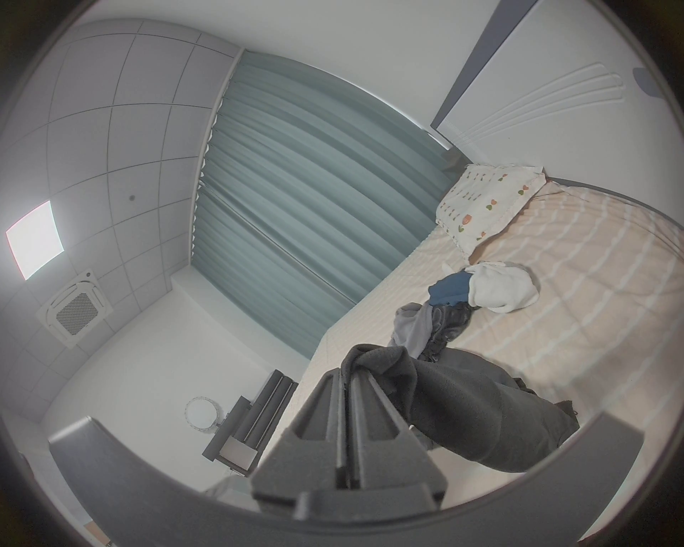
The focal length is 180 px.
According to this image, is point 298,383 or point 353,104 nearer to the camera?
point 353,104

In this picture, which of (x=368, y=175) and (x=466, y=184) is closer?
(x=466, y=184)

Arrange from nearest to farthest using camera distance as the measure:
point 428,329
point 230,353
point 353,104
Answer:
point 428,329 → point 353,104 → point 230,353

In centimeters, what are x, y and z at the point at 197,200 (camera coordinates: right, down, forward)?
(-201.6, -102.7, 208.3)

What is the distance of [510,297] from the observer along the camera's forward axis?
0.321 m

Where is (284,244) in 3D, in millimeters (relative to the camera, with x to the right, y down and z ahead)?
(-636, -328, 2003)

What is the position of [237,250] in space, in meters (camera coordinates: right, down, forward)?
(-1.407, -0.305, 2.283)

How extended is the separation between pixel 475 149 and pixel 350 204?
108.1 centimetres

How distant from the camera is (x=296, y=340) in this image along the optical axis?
286.7cm

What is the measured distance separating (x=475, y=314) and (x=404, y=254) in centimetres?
126.3

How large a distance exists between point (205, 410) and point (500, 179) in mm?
3770

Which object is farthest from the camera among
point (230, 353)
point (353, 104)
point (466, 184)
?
point (230, 353)

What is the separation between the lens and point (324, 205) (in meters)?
1.661

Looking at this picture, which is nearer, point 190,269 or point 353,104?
point 353,104

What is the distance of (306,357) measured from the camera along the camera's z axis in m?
3.037

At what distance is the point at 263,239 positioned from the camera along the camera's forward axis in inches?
80.79

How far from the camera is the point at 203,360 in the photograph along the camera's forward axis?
2.342m

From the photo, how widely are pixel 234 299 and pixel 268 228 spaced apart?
164.6cm

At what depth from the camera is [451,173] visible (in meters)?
1.215

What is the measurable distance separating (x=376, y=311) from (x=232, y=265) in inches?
88.63

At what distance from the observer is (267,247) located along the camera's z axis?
6.895 feet

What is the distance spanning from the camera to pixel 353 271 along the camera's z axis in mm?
1920

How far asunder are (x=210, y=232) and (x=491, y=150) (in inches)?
120.80
